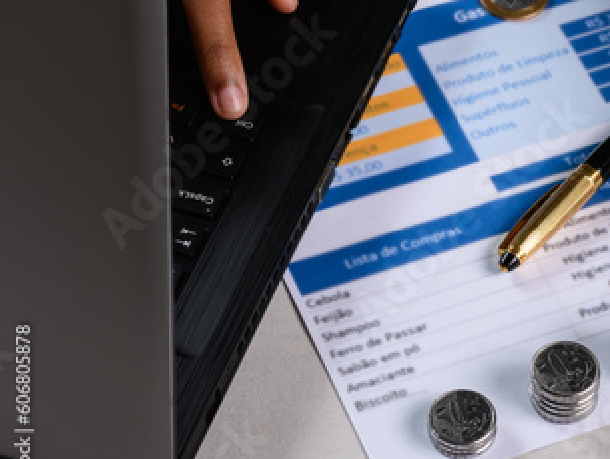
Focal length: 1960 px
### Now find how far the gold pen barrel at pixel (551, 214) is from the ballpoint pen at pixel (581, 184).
2.1 centimeters

